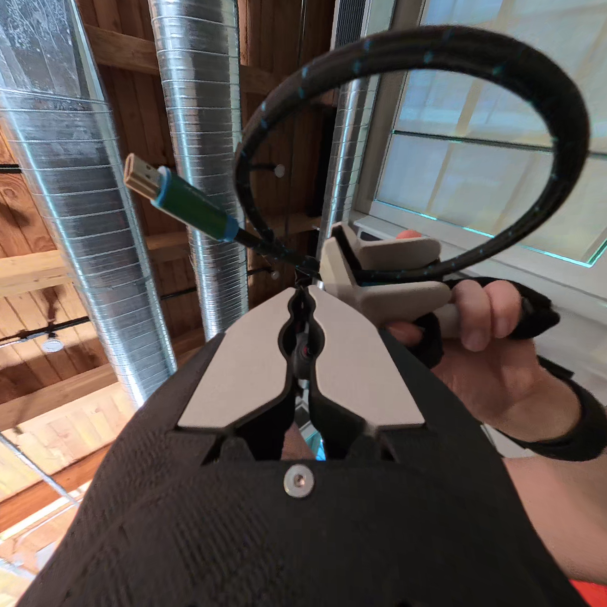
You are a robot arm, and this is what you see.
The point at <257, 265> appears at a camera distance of 3.23 metres.
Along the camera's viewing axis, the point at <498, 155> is 2.20 metres out.
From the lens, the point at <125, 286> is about 1.78 metres away.
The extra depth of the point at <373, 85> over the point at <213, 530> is 2.10 metres.
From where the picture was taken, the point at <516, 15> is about 1.88 metres away.
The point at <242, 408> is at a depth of 0.07 metres.
